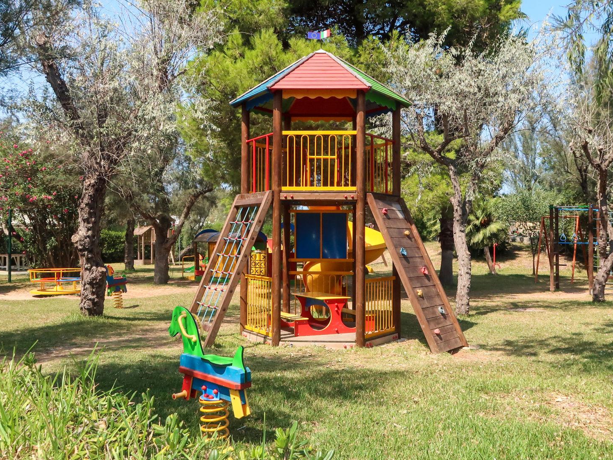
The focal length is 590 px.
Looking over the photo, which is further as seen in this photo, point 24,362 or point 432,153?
point 432,153

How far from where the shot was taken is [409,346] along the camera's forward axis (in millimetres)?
10629

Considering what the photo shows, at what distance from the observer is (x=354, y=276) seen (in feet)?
36.5

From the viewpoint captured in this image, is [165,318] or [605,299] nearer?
[165,318]

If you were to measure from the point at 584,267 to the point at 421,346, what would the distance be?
73.5 feet

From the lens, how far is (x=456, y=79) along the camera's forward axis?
13.6 metres

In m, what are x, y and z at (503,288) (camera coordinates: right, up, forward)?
(7.11, -2.10, 21.15)

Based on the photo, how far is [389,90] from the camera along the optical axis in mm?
11272

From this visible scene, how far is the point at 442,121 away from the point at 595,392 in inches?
364

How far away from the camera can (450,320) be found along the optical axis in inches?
414

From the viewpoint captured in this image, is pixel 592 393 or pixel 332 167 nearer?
pixel 592 393

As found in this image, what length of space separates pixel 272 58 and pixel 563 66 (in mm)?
7822

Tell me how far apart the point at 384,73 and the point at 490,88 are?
438cm

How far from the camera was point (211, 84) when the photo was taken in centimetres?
1701

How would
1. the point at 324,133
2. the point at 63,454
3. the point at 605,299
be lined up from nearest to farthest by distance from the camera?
the point at 63,454 < the point at 324,133 < the point at 605,299

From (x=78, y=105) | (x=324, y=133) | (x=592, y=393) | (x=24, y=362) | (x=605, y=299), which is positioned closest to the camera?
(x=24, y=362)

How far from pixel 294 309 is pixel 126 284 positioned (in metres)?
10.2

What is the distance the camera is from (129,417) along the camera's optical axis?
10.2 feet

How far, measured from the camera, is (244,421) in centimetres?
580

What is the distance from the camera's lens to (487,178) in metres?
17.6

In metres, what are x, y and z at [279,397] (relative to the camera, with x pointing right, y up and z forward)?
(-0.30, -1.88, 6.82)

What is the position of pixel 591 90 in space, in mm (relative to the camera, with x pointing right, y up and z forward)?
(7649, 3737, 15298)

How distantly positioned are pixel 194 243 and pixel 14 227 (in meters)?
7.90
